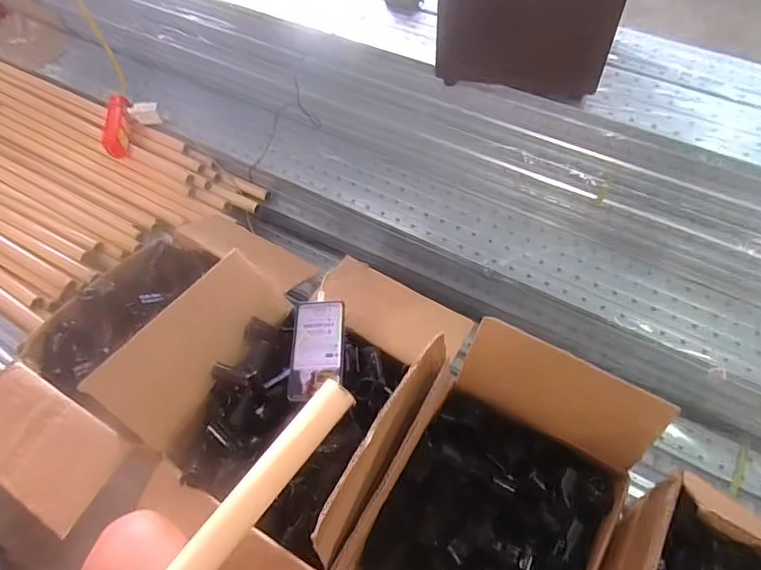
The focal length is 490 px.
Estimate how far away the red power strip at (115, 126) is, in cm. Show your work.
Opposite edges: (115, 94), (115, 159)
Real size across the view ≈ 15.0 cm
Size in the image = 159 - 94 = 65 px
Depth = focal length × real size / size in the image = 490 × 15.0 / 65 = 113.1 cm
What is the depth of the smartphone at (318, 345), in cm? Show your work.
Opposite edges: (314, 301), (306, 401)
Real size across the view ≈ 15.0 cm
Size in the image = √((314 - 306)² + (401 - 301)²) = 100 px
Depth = focal length × real size / size in the image = 490 × 15.0 / 100 = 73.5 cm
